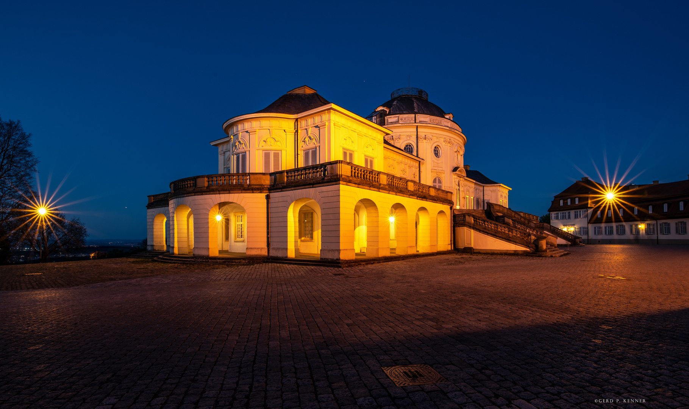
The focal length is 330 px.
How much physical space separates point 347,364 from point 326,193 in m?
14.1

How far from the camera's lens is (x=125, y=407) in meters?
3.37

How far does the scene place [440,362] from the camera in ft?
14.6

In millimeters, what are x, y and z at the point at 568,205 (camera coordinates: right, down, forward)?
(40407, 102, 59531)

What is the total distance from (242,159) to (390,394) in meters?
23.5

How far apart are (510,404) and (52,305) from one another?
10666 mm

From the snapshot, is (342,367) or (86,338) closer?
(342,367)

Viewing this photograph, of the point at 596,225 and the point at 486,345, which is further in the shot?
the point at 596,225

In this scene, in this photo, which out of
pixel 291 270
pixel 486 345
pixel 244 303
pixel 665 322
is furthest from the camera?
pixel 291 270

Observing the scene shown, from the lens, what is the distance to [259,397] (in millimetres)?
3516

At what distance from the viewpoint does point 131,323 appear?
21.7 ft

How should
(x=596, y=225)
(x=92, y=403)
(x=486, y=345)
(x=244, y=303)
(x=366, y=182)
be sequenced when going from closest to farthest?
(x=92, y=403) < (x=486, y=345) < (x=244, y=303) < (x=366, y=182) < (x=596, y=225)

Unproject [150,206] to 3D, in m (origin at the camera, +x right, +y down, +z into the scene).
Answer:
(-17.58, 0.22, 29.89)

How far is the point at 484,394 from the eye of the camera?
3545 mm

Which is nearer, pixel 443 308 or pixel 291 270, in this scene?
pixel 443 308

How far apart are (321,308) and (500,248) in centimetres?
2299

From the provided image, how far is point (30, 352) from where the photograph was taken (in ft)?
16.6

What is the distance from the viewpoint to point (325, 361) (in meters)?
4.54

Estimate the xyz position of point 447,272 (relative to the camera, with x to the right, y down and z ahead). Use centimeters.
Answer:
(468, 307, 1494)

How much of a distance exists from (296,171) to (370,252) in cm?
664

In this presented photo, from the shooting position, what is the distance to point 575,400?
344cm

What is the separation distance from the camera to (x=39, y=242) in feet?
99.1

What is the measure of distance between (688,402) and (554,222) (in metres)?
69.2
